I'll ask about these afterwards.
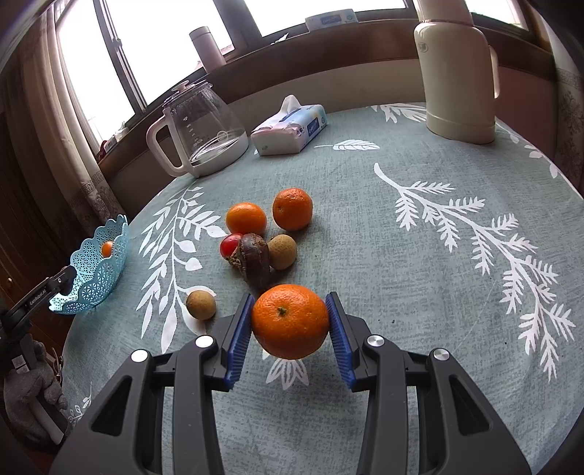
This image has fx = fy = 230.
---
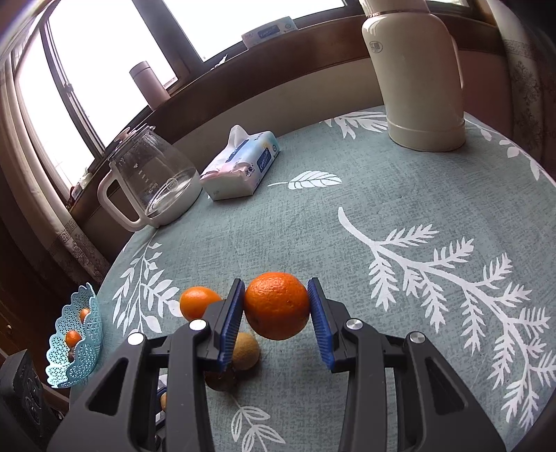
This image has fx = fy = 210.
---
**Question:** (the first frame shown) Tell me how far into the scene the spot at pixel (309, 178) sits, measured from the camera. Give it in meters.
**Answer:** 0.263 m.

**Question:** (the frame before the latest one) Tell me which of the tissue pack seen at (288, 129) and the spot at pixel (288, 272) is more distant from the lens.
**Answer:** The tissue pack seen at (288, 129).

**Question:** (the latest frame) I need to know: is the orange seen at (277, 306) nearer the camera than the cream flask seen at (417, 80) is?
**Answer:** Yes.

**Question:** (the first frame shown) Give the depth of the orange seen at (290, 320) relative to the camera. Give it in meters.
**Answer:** 0.095 m.

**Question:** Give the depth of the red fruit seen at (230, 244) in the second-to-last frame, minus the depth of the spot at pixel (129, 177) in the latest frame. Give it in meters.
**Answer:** -0.136 m.

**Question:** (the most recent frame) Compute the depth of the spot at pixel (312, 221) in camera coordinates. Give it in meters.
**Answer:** 0.208 m.

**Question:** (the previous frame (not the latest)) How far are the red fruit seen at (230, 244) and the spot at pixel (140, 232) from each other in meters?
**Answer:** 0.269 m.

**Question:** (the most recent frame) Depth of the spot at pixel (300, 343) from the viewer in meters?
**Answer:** 0.133 m.

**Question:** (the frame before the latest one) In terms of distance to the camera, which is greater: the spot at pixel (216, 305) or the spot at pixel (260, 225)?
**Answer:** The spot at pixel (260, 225).

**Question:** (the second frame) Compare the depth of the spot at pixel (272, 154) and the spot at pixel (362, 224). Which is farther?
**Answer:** The spot at pixel (272, 154).

